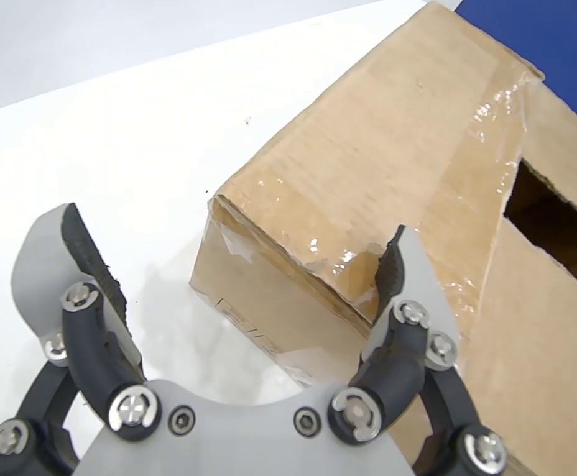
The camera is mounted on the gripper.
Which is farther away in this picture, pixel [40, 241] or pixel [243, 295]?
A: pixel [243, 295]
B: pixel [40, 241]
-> A
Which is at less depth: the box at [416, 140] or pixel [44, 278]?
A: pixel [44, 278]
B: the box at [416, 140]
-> A
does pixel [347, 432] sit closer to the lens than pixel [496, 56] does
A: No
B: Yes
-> B
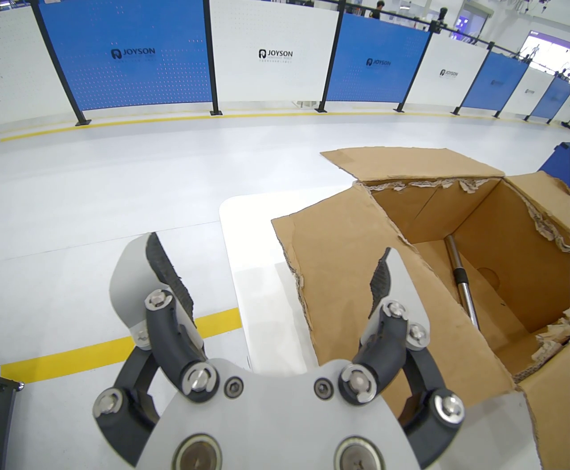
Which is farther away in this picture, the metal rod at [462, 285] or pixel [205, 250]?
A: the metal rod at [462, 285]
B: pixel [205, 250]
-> B
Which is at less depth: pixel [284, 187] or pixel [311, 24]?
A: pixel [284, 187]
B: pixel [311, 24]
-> A
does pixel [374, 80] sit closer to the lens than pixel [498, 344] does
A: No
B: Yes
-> A
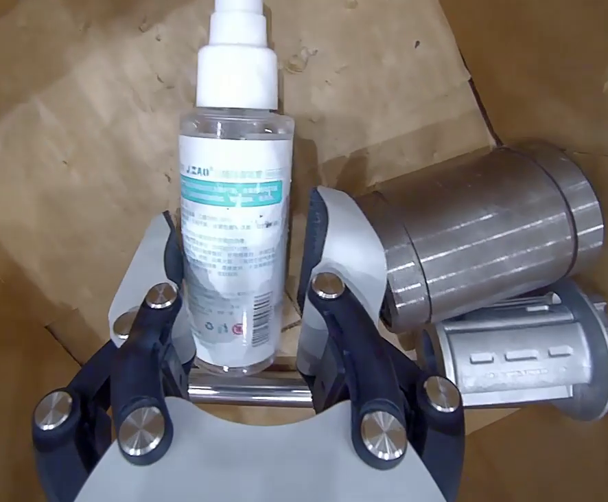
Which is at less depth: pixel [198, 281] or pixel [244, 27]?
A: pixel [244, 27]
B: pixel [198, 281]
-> A
